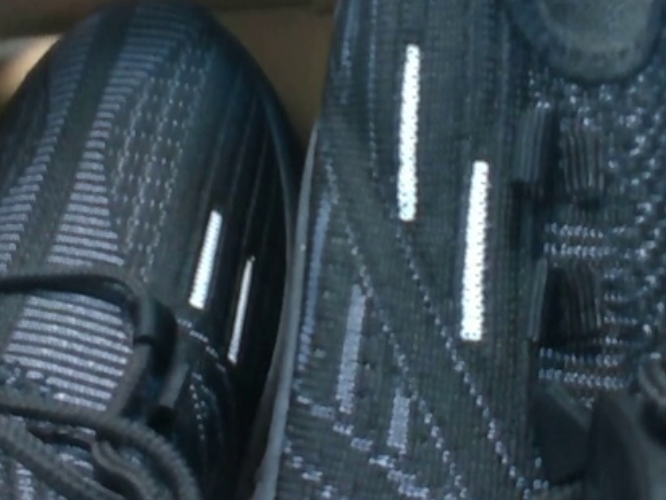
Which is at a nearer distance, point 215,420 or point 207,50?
point 215,420

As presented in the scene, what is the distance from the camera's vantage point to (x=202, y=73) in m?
0.23

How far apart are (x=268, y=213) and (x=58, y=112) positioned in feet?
0.18

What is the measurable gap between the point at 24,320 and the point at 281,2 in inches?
5.25

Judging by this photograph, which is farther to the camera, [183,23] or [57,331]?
[183,23]

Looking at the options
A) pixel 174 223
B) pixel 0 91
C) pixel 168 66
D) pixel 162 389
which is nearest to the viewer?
pixel 162 389

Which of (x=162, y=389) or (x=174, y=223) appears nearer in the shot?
(x=162, y=389)

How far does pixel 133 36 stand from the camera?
237 millimetres

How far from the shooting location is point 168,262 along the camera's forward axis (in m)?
0.20

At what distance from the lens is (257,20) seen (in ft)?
0.93

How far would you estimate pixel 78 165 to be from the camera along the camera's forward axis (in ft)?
0.70

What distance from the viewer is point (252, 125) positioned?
8.84 inches

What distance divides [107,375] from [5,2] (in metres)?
0.15

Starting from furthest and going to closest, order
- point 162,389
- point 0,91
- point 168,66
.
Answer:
point 0,91 → point 168,66 → point 162,389

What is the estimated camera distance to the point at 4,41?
29.1 cm

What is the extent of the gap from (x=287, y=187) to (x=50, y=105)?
0.06m

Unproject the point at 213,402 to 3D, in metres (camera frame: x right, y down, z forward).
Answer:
(-0.023, 0.030, 0.189)

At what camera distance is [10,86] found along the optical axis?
28.3 centimetres

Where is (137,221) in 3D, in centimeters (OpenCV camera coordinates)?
(-4.0, -0.6, 20.3)

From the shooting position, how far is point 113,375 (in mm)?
179

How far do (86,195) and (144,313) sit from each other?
38 mm

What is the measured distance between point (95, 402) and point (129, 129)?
68mm

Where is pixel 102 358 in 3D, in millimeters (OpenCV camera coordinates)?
(-43, 20, 180)
